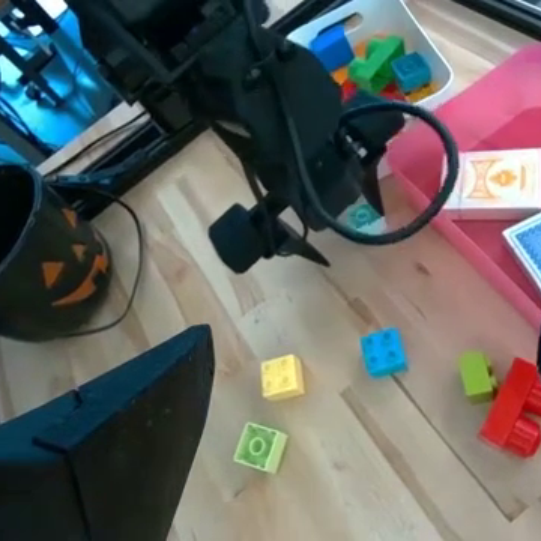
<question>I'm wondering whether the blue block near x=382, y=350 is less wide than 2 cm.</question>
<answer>no</answer>
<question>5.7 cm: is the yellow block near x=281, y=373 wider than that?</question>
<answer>no</answer>
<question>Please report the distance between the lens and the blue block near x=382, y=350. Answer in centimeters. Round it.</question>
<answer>41 cm</answer>
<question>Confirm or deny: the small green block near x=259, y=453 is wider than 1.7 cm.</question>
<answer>yes</answer>
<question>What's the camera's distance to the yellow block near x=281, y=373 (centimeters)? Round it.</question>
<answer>43 cm</answer>
